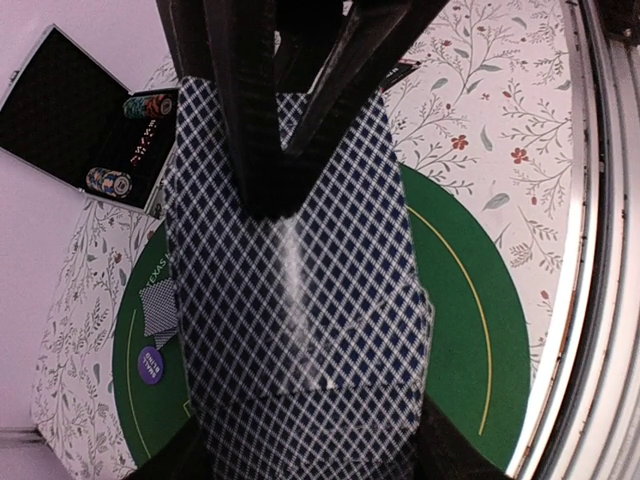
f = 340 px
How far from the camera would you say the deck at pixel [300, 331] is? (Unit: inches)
About 3.0 in from the camera.
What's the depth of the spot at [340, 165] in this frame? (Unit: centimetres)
It's roughly 8.4 cm from the lens.
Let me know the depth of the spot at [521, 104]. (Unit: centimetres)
Somewhere near 30.3 cm.
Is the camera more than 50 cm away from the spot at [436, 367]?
no
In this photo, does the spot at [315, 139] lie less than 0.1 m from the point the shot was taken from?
yes
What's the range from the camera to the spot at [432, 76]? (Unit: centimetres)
The spot at [432, 76] sits about 35.2 cm away.
